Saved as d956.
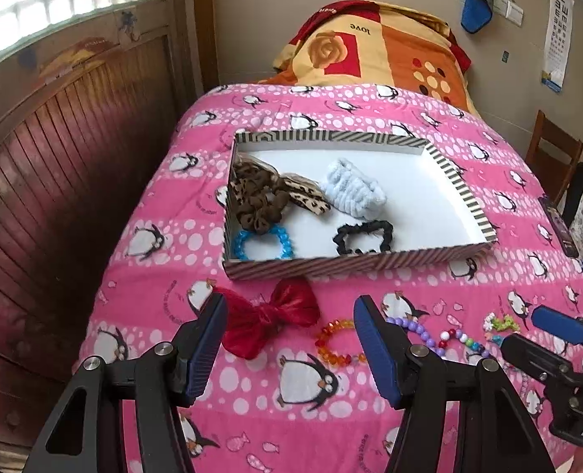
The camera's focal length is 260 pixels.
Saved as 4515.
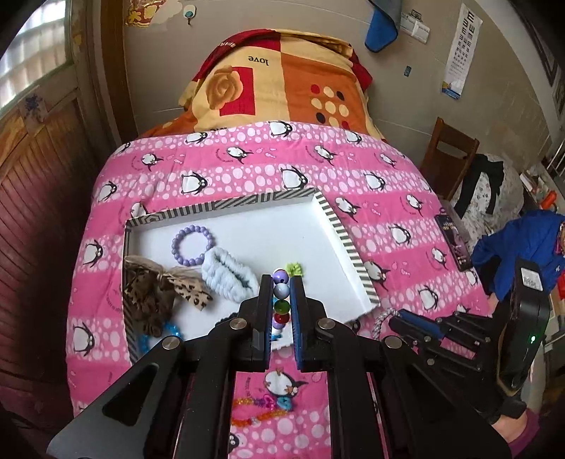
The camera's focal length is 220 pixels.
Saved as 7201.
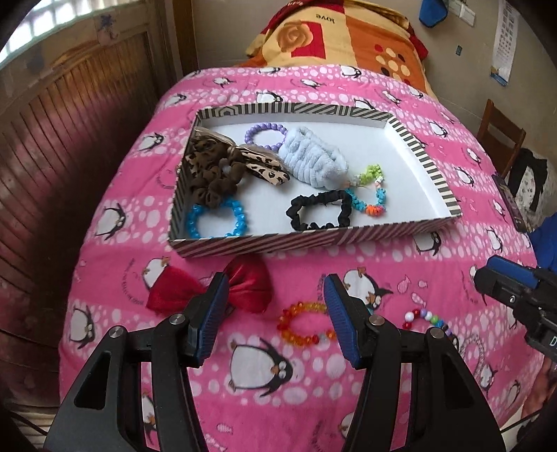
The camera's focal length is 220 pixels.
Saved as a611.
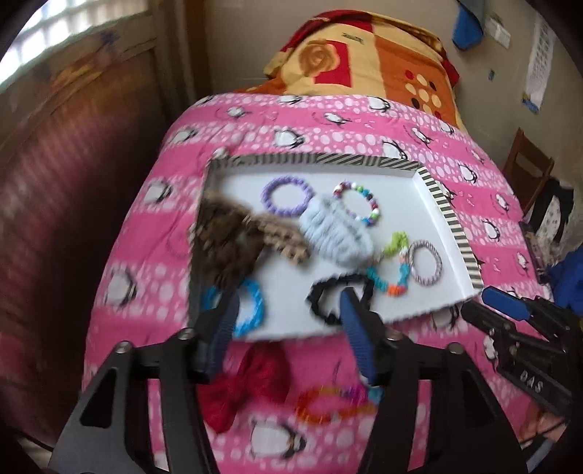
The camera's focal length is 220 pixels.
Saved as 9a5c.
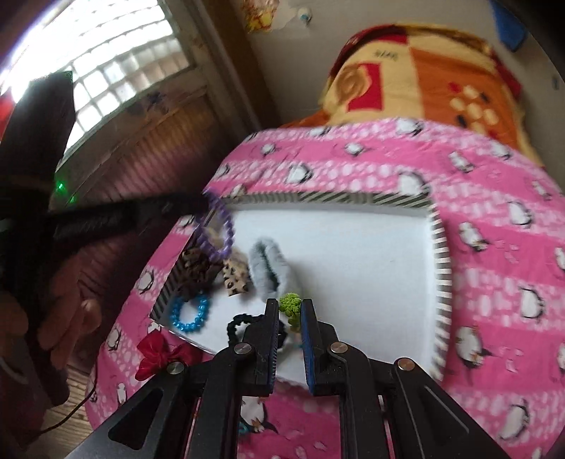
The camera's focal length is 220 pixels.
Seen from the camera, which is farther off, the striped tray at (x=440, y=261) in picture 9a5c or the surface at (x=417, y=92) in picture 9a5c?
The farther one is the surface at (x=417, y=92) in picture 9a5c.

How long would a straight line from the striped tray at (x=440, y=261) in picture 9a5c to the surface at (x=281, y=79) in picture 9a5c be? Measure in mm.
My estimate is 749 mm.

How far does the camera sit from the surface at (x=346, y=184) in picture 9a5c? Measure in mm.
Around 316 mm.

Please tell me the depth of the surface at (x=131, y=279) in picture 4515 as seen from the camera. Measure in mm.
That's 233 mm.

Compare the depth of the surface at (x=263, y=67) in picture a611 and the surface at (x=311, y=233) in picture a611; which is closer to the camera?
The surface at (x=311, y=233) in picture a611 is nearer the lens.

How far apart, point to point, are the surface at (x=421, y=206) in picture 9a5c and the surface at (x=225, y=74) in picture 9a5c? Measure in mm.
That's roughly 683 mm.

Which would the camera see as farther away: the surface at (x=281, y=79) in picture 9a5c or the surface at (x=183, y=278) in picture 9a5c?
The surface at (x=281, y=79) in picture 9a5c is more distant.

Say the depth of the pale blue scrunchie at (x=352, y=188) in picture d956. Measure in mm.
About 285 mm from the camera.

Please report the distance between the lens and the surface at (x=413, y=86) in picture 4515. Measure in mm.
638 mm.

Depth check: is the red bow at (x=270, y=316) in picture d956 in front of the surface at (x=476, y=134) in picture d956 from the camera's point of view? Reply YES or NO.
YES.

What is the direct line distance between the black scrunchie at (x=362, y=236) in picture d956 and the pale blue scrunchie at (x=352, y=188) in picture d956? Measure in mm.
Around 57 mm.

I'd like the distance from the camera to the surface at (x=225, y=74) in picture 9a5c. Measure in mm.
Its depth is about 510 mm.

